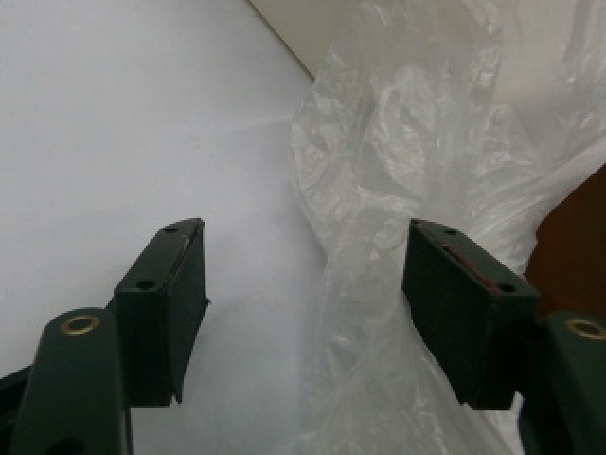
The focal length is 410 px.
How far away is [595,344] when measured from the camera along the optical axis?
61mm

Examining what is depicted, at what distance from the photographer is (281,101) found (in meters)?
0.17

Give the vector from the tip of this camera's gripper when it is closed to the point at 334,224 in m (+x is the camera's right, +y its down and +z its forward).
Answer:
(0.011, -0.008, 0.017)

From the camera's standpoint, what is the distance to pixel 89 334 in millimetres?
57

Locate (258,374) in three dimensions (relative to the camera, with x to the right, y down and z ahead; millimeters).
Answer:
(-12, 40, 110)

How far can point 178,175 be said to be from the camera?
0.14m

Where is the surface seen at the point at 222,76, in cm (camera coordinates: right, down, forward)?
(-3.6, -6.6, 17.8)

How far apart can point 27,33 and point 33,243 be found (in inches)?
4.59

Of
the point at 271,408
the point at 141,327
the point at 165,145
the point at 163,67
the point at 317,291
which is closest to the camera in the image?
the point at 141,327

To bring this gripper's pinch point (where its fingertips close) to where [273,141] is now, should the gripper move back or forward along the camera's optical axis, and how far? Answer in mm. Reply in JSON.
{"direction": "forward", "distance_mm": 47}

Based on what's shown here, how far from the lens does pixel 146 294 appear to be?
0.06m

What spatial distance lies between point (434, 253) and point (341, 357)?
0.125 feet

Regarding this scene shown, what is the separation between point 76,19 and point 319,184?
0.15 m

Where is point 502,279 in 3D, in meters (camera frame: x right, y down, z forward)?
(0.033, 0.009, 0.071)

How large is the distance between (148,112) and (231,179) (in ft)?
0.15

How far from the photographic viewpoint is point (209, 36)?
194mm

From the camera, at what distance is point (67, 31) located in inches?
7.06

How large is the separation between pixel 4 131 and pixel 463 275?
0.518 feet

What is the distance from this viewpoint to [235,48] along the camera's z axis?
0.630 feet

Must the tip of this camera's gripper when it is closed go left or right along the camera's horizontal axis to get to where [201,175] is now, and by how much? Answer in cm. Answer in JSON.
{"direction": "left", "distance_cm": 3.6}

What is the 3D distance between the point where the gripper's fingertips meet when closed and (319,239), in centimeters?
2.1

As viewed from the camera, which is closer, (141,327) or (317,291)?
(141,327)

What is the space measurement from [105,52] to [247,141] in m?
0.08

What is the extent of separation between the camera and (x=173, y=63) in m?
0.18

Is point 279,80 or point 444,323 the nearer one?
point 444,323

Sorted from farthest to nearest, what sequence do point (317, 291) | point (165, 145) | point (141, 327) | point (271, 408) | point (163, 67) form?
1. point (163, 67)
2. point (165, 145)
3. point (317, 291)
4. point (271, 408)
5. point (141, 327)

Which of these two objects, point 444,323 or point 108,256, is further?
point 108,256
